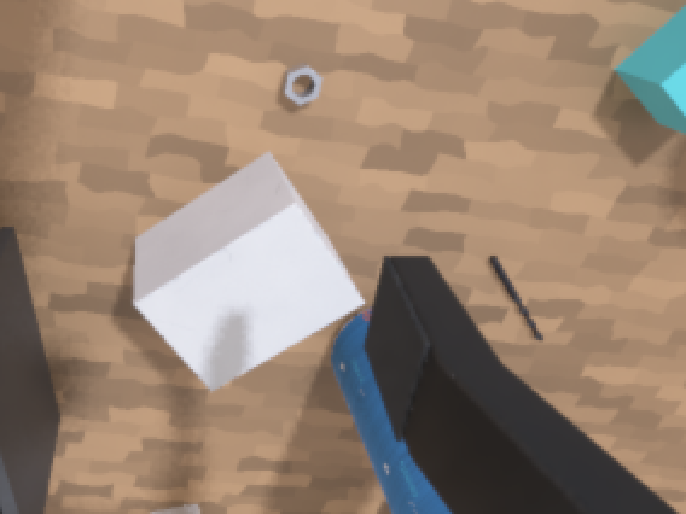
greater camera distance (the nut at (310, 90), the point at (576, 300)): the point at (576, 300)
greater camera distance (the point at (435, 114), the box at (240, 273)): the point at (435, 114)
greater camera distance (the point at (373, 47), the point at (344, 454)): the point at (344, 454)
